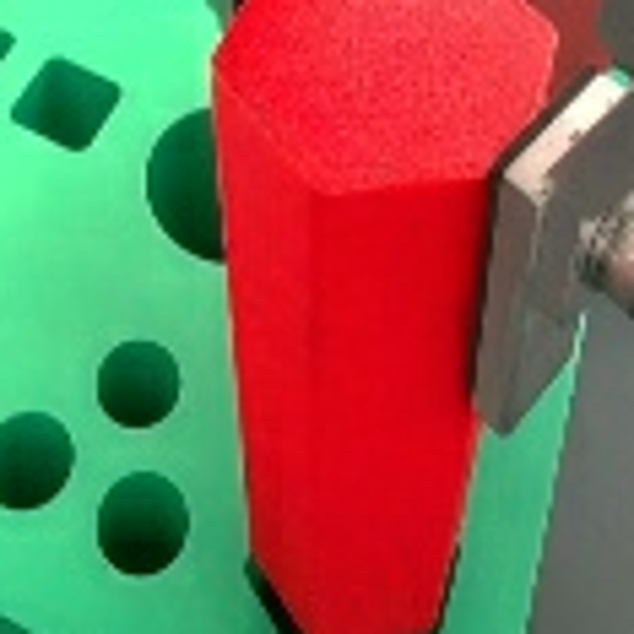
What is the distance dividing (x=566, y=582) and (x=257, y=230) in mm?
174

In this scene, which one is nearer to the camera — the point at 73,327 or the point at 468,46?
the point at 468,46

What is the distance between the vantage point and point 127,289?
24.0 centimetres

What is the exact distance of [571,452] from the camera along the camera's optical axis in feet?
0.952

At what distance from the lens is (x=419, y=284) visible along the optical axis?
129 millimetres

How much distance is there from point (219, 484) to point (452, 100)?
112 mm

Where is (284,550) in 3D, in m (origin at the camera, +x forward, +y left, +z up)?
(0.177, 0.007, -0.037)

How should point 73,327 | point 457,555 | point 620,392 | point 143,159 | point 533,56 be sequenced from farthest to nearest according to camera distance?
point 620,392
point 143,159
point 73,327
point 457,555
point 533,56

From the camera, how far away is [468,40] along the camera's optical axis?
13.3 cm

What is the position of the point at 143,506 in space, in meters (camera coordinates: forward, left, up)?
(0.220, 0.045, -0.037)

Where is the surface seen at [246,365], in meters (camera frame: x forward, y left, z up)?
(0.160, 0.013, -0.007)

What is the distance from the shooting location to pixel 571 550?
0.890 feet

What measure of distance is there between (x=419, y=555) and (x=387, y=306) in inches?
2.33

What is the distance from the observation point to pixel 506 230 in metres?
0.116

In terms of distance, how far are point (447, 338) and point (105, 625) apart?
0.101m

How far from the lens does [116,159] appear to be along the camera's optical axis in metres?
0.264

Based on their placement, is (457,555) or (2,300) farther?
(2,300)

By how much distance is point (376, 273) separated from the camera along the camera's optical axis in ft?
0.415

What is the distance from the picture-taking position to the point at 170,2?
304 mm

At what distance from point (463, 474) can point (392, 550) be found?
0.78 inches

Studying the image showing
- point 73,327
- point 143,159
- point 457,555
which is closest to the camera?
point 457,555

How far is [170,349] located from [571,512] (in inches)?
5.53

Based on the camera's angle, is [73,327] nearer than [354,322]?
No
